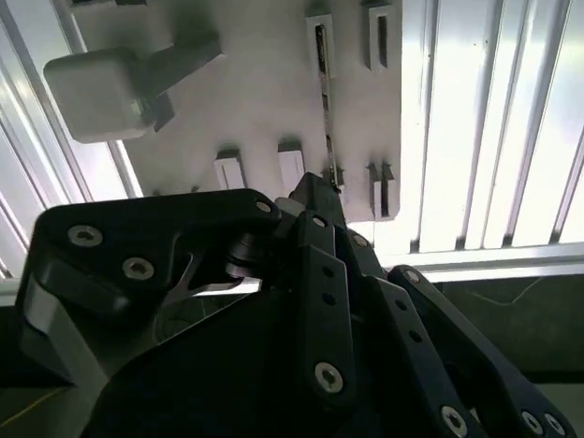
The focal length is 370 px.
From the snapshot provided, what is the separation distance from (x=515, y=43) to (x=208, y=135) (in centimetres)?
21.7

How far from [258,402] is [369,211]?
9.95 inches

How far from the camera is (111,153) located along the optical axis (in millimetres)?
293

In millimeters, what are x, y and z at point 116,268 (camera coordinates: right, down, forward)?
(-34, 9, 71)

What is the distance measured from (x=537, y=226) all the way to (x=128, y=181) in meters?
0.347

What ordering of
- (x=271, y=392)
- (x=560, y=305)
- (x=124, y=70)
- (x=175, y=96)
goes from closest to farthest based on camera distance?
(x=271, y=392)
(x=124, y=70)
(x=175, y=96)
(x=560, y=305)

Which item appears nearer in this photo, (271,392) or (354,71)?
(271,392)

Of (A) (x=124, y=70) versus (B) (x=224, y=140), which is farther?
(B) (x=224, y=140)

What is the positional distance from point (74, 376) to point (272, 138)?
22.2 cm

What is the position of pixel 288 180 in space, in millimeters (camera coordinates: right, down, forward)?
(-2, -29, 281)

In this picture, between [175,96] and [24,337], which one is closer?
[24,337]

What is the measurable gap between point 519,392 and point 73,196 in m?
0.339

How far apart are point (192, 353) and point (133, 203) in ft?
0.134

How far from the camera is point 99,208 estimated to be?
0.269 feet

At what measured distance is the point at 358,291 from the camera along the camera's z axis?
107 mm

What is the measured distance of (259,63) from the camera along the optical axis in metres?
0.246

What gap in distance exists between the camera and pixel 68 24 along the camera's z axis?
0.244 meters

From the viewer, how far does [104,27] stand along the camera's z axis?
238 mm

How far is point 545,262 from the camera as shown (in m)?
0.333

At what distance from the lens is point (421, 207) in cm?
31.0

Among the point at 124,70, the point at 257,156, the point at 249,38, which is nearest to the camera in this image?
the point at 124,70

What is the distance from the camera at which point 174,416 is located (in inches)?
2.19

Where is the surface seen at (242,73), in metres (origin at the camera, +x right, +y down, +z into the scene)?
(-0.033, -0.099, 0.249)
